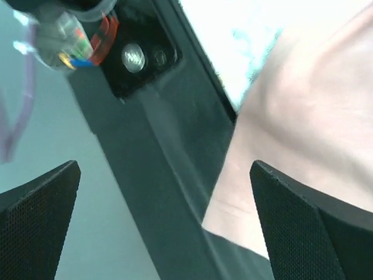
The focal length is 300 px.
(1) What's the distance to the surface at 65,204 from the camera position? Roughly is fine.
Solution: around 13 centimeters
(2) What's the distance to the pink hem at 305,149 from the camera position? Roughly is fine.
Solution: around 21 centimeters
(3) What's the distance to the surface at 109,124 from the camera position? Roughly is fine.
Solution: around 27 centimeters
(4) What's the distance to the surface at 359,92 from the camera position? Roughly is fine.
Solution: around 19 centimeters
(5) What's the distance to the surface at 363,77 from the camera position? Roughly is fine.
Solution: around 19 centimeters
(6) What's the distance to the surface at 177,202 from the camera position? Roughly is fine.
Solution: around 25 centimeters
